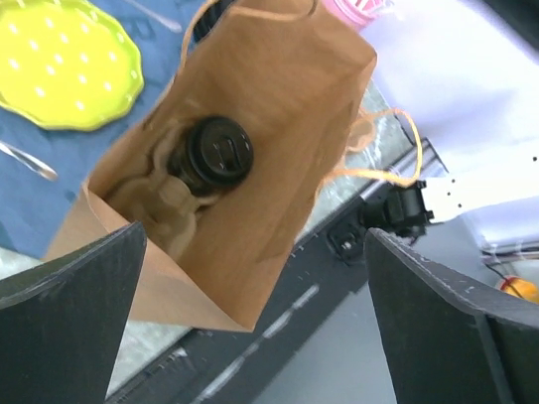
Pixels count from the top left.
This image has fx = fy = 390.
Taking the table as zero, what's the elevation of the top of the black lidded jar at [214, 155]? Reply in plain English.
It reaches 124 millimetres.
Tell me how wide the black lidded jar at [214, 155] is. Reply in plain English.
Somewhere near 86 millimetres.
